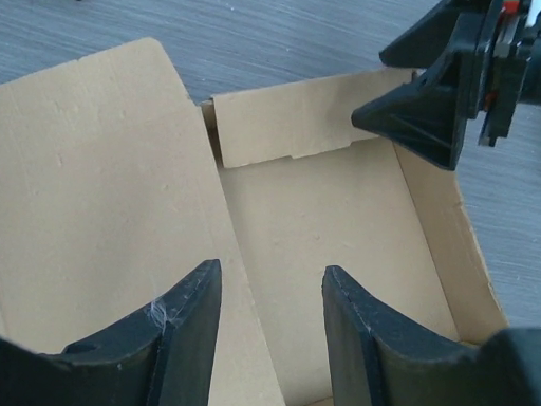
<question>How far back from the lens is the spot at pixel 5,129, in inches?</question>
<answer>Approx. 12.2 inches</answer>
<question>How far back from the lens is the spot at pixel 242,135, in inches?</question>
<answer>Approx. 13.0 inches</answer>
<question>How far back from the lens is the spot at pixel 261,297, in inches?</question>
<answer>Approx. 13.6 inches</answer>
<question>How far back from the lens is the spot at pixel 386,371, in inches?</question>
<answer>Approx. 2.5 inches</answer>
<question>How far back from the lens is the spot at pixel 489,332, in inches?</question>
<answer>Approx. 13.5 inches</answer>
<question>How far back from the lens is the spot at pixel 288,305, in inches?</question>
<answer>Approx. 13.8 inches</answer>
